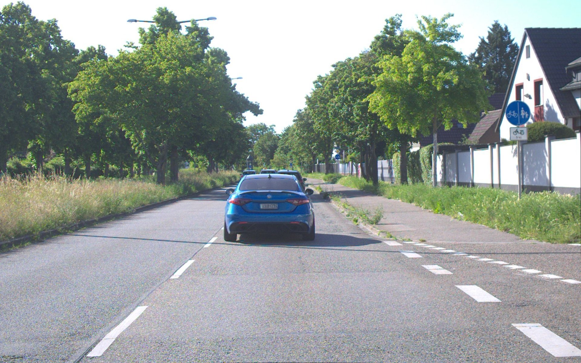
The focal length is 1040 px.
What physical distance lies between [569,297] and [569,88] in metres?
39.3

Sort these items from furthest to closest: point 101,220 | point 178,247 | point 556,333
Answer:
point 101,220 > point 178,247 > point 556,333

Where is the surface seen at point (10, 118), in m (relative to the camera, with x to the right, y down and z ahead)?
(-19.61, -4.14, 73.18)

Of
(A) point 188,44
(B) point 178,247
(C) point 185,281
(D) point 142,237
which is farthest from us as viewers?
(A) point 188,44

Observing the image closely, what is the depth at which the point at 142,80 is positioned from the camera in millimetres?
58180

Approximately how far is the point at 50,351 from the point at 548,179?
29.1 m

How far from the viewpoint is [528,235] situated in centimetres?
2054

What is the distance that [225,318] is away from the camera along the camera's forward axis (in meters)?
10.3

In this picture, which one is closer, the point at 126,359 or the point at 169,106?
the point at 126,359

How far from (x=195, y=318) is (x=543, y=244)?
9951 mm

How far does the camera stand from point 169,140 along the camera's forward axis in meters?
64.3

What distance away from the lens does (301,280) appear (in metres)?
13.6

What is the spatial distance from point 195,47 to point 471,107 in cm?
2636

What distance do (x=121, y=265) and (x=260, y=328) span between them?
23.5 ft

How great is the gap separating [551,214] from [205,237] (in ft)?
25.1

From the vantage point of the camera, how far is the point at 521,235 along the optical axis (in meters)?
21.0

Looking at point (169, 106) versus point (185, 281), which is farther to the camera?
point (169, 106)

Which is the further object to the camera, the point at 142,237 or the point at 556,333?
the point at 142,237

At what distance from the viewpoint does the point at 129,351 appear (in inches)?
337

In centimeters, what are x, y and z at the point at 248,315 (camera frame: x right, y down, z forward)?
(-40, 138, 1047)

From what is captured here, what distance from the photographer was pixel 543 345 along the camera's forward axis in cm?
839

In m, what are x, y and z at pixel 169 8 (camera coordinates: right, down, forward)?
(-7.99, -11.23, 69.27)

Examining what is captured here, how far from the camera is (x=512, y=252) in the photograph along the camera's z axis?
17.3 meters
